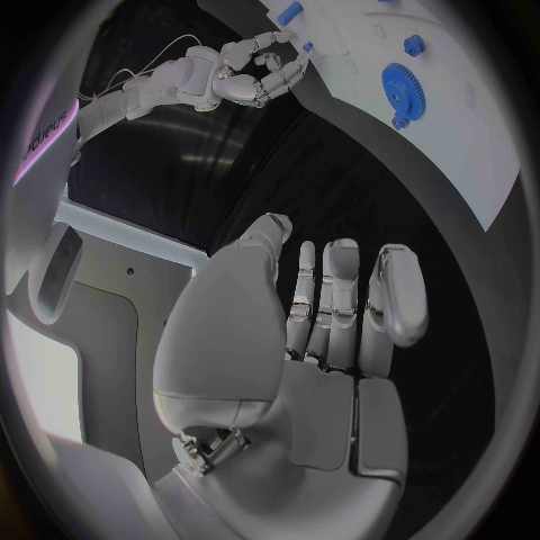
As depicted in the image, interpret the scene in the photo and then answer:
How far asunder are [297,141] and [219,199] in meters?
0.773

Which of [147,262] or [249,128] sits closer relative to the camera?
[249,128]

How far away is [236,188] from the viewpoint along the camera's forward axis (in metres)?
1.174

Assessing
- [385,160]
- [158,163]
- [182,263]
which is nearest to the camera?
[385,160]

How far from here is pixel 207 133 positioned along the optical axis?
80.3 centimetres

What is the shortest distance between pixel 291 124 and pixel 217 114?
514mm

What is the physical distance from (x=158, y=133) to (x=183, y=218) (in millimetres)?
691

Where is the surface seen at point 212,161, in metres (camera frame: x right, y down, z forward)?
(-0.447, -0.659, 0.970)

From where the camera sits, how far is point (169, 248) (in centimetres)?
129.7

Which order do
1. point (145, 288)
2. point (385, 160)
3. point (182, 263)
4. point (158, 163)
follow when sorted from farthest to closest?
point (182, 263)
point (145, 288)
point (158, 163)
point (385, 160)

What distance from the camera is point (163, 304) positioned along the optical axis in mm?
1153

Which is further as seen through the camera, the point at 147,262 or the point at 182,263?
the point at 182,263

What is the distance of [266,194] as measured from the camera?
99.0 centimetres

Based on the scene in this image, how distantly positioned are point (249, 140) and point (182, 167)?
1.735 feet

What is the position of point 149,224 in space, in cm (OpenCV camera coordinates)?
(-120.3, -36.0, 116.4)

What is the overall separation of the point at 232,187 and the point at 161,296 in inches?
40.08

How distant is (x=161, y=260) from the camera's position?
121.2cm

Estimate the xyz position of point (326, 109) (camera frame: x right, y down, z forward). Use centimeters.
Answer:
(16.6, -38.1, 32.9)

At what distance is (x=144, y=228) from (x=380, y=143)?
1.757m

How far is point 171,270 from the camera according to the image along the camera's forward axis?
127.0cm

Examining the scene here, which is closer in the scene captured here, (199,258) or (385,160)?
(385,160)

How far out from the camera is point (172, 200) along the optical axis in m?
1.090

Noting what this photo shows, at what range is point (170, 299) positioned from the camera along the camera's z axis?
3.965ft
